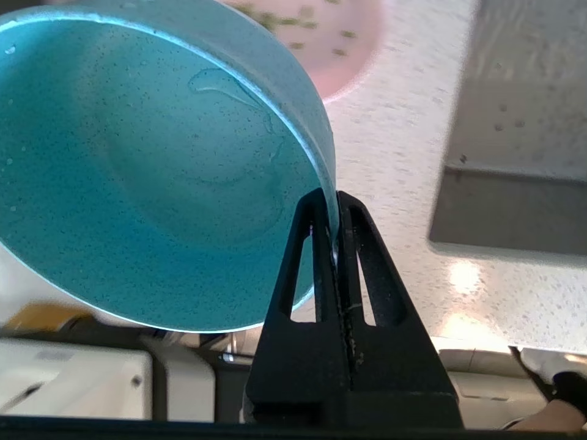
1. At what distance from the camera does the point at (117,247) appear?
16.1 centimeters
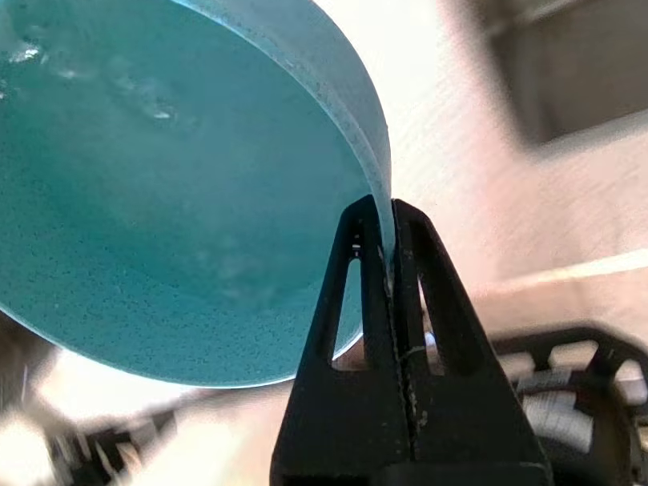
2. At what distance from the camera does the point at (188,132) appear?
15.6 centimeters
